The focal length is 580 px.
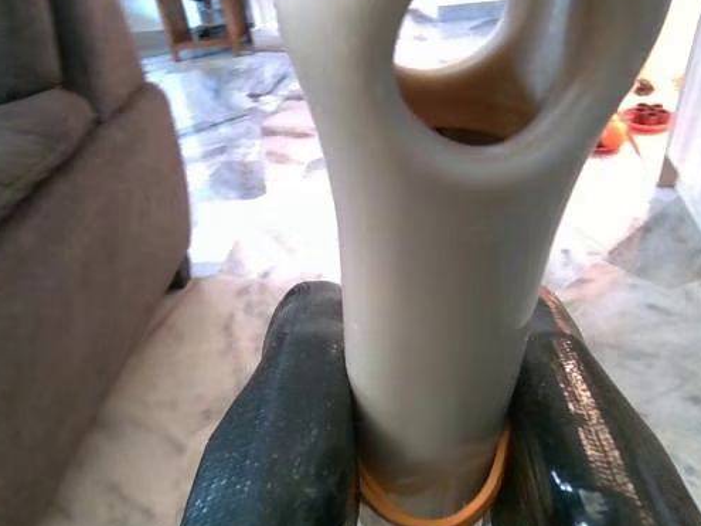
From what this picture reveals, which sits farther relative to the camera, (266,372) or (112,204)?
(112,204)

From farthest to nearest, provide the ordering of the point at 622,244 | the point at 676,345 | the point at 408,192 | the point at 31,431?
1. the point at 622,244
2. the point at 676,345
3. the point at 31,431
4. the point at 408,192

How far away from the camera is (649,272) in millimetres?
1143

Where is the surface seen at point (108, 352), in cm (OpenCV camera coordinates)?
(-38.5, 14.2, 92.9)

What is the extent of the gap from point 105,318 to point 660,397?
89.3 centimetres

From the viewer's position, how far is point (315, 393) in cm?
6.3

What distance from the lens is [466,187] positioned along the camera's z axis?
58mm

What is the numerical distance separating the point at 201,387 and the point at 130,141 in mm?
449

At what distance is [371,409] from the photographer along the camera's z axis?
6.4 cm

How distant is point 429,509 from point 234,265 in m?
1.307

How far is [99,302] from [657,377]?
908 mm

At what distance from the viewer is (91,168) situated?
0.884 m

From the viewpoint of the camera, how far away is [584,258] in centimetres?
120.5

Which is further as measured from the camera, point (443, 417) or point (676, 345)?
point (676, 345)

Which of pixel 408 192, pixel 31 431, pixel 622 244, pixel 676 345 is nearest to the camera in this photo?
pixel 408 192

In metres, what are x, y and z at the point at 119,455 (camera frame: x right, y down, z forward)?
(-0.382, 0.320, 0.963)

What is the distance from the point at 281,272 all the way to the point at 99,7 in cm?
61.4

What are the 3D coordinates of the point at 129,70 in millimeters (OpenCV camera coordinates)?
(-379, -331, 1006)

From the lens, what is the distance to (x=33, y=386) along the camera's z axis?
2.594ft

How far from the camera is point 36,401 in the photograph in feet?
2.596

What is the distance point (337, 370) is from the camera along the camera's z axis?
0.220ft

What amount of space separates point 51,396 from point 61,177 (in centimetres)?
30.9

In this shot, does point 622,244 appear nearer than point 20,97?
No
